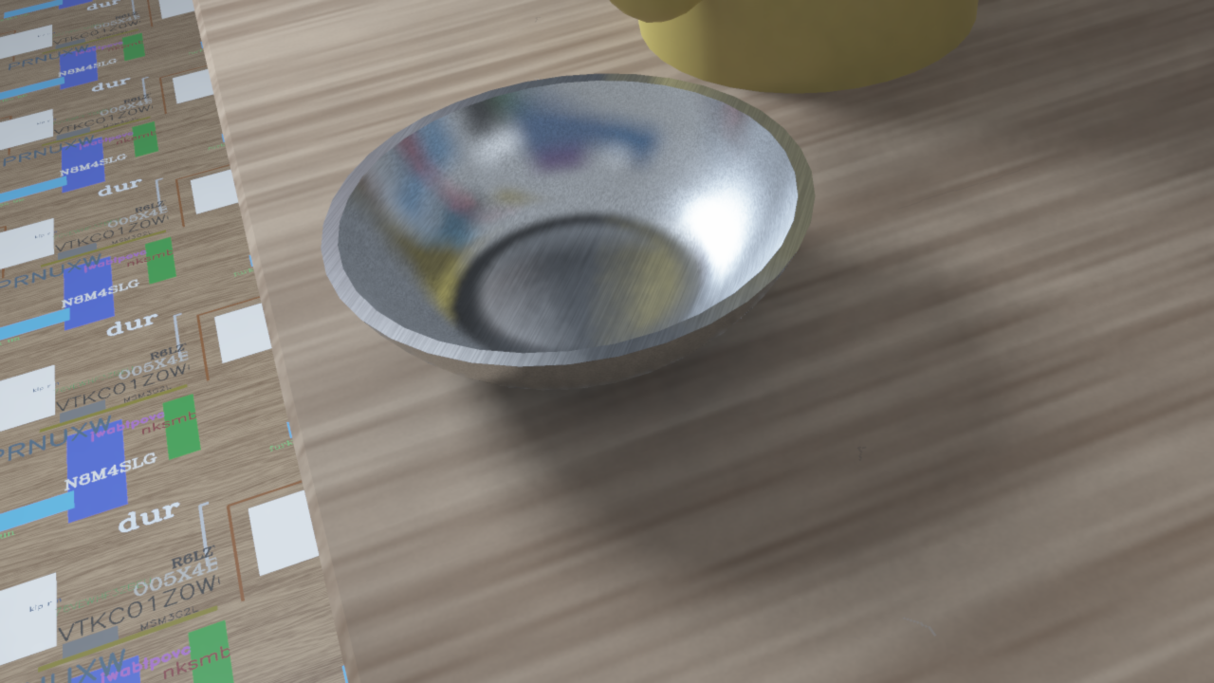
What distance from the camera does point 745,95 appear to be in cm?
27.9

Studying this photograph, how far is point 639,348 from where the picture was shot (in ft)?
0.59

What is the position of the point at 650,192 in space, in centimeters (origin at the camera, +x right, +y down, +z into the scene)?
(0.9, -3.1, 24.1)

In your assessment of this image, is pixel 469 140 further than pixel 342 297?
Yes

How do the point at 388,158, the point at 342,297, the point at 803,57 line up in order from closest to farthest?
the point at 342,297 → the point at 388,158 → the point at 803,57

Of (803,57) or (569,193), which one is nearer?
(569,193)

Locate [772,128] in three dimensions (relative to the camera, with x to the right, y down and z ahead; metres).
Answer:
(0.031, -0.040, 0.222)

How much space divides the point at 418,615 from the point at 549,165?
0.10 metres

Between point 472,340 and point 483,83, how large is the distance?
0.338ft

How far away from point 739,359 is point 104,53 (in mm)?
2039

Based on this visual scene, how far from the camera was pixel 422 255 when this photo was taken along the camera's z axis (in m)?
0.23

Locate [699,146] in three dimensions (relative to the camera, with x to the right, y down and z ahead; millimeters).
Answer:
(19, -39, 236)

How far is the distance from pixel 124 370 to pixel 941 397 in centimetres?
131.5

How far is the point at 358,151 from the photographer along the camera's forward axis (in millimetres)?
278

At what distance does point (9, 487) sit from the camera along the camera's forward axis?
1239mm

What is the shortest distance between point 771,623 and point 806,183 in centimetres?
7.9

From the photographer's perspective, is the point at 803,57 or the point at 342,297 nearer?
the point at 342,297

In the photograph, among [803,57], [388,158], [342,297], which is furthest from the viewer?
[803,57]

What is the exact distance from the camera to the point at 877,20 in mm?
266

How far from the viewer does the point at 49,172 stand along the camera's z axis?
5.623 ft

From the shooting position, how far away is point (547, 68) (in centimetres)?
29.8

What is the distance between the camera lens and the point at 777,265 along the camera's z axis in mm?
192

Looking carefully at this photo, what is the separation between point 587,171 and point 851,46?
0.235 ft
